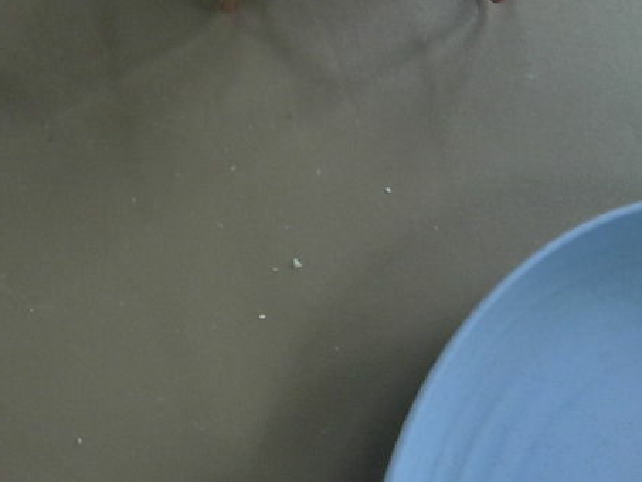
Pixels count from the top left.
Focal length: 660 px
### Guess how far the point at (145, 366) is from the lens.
17.9 cm

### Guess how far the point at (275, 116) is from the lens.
19.9 cm

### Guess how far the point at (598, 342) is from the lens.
19.9 cm

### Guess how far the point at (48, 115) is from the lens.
18.5 cm

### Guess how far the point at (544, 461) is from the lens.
19.2 cm

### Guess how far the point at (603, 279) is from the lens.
19.5 cm

